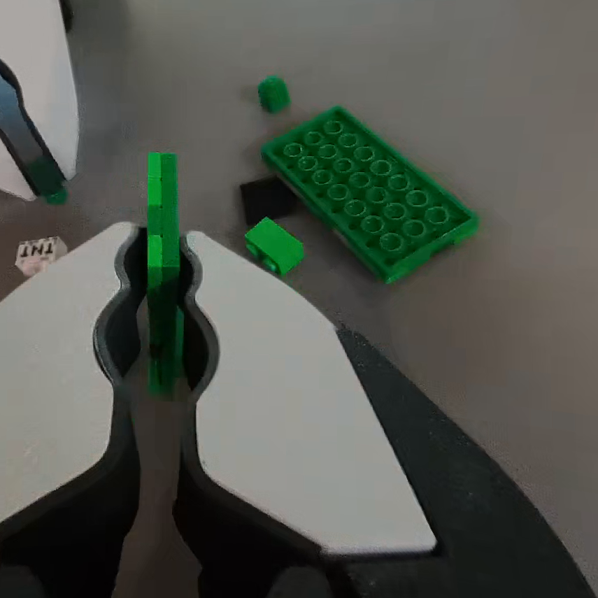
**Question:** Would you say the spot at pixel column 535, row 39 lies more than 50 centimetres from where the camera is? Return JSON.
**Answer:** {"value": false}

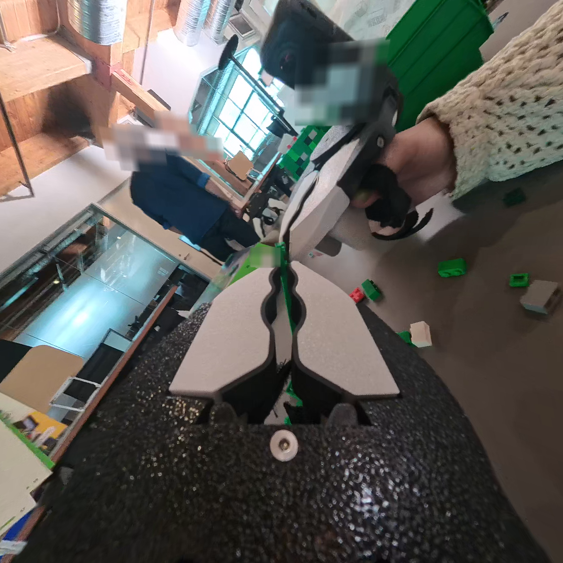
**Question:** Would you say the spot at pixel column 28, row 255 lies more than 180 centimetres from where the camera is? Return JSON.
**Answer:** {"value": true}

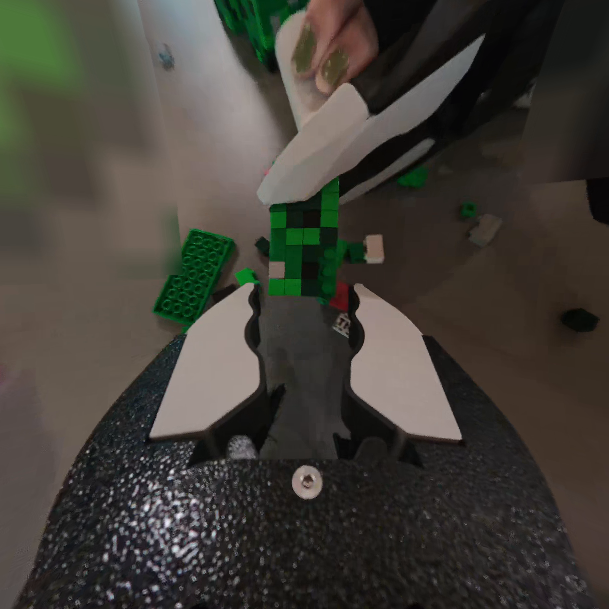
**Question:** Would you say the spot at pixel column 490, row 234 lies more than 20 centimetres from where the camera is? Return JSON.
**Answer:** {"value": false}

